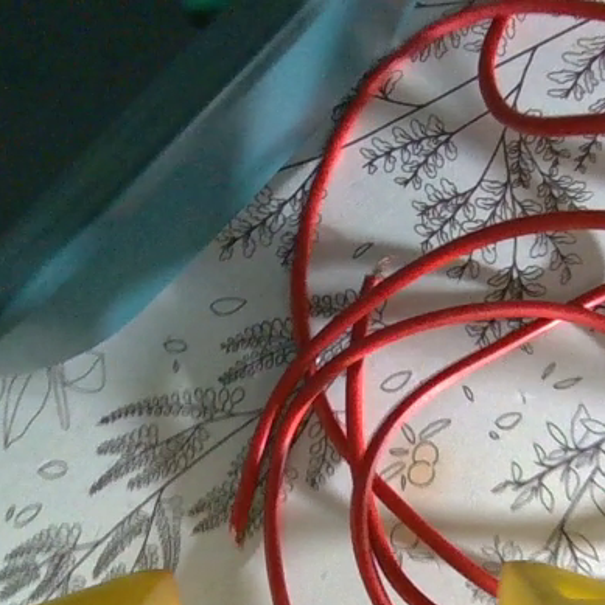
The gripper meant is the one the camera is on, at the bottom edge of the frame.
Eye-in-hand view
1. Q: in the end effector's frame, how should the end effector translate to align with the teal bin at pixel (33, 159) in inches? Digits only. Use signs: + is left and up.
2.4, 2.3
2. how far ahead along the gripper direction is the teal bin at pixel (33, 159)
I need it in inches. Digits only.
2.3
